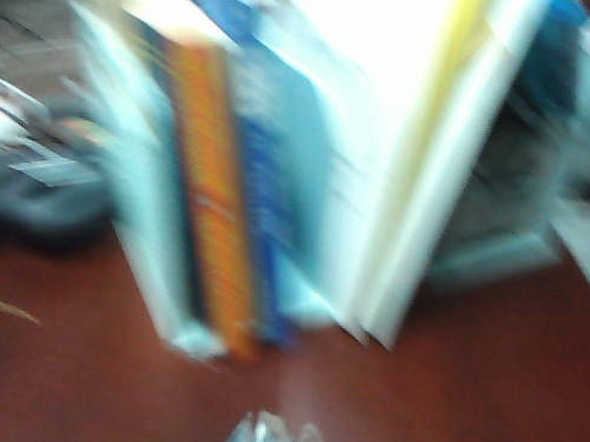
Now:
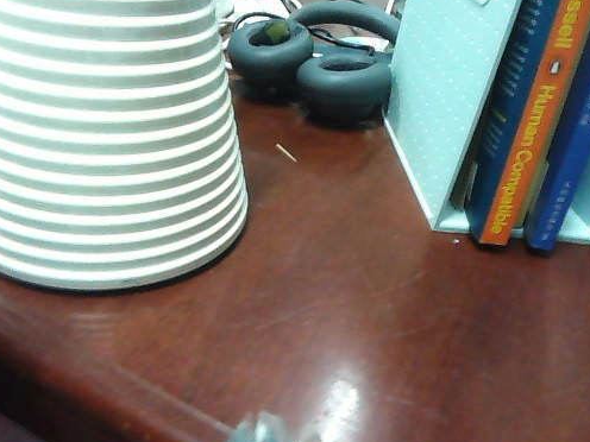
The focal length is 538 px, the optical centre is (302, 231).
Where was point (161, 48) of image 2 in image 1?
out of view
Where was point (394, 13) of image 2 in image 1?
hidden
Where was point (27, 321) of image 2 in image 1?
out of view
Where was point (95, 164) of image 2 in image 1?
out of view
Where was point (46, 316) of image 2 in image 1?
out of view
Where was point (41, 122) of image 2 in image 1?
out of view
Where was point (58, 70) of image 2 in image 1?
out of view
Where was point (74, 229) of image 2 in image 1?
out of view
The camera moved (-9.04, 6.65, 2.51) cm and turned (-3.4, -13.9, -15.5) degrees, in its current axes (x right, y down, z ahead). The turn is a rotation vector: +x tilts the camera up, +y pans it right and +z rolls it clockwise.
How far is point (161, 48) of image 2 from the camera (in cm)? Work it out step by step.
In image 1: out of view, so can't triangulate
Depth by eye: about 24.4 cm
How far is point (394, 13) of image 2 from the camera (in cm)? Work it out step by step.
In image 1: hidden, so can't triangulate
Depth by eye: about 80.4 cm
